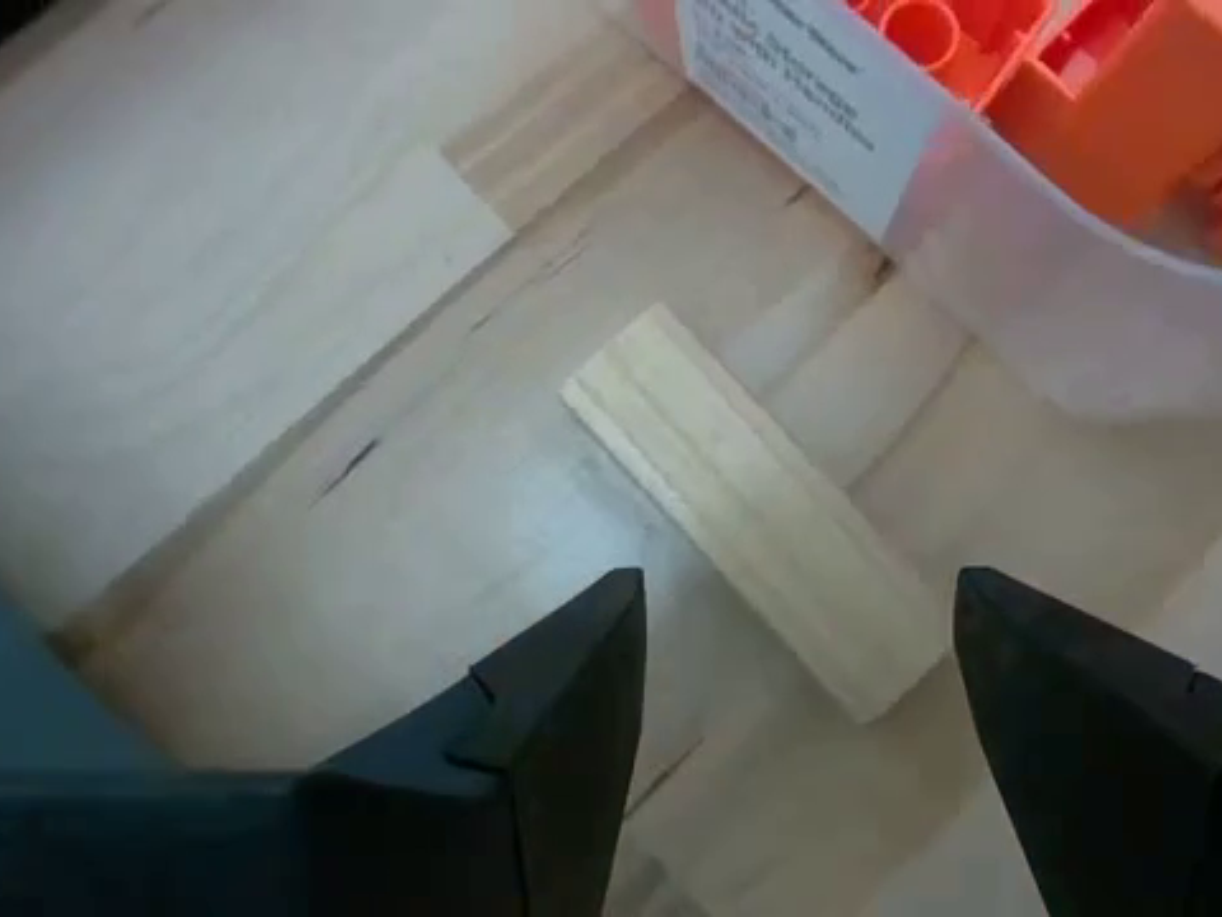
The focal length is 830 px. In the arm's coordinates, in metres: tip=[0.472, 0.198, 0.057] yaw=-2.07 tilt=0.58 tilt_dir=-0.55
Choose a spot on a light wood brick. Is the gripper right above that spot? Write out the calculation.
Light wood brick: pixel (762, 541)
Spot straight below the gripper: (781, 620)
Error right in the image ≈ -0.002 m
Error up in the image ≈ 0.012 m
Image right, in the arm's axes = (cos(yaw), sin(yaw)) = (cos(-2.07), sin(-2.07)) = (-0.479, -0.878)
Image up, in the arm's axes = (-sin(yaw), cos(yaw)) = (0.878, -0.479)
Move = error right × image right + error up × image up = -0.002 × (-0.479, -0.878) + 0.012 × (0.878, -0.479) = (0.011, -0.004) m
New position = tip + move = (0.472, 0.198) + (0.011, -0.004) = (0.483, 0.194) m
Distance to move = √(0.011² + (-0.004)²) = 0.012 m
Lined up (within 0.02 m)? 0.012 < 0.02, so yes
